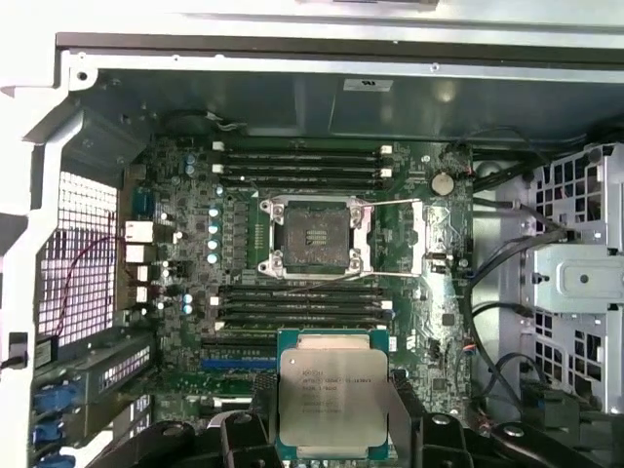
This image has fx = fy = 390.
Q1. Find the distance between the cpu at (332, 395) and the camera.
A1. 15.1 centimeters

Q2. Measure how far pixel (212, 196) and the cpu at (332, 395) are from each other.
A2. 24.2 centimeters

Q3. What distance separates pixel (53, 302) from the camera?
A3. 23.3 centimeters

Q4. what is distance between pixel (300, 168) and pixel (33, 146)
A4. 20.0 centimeters

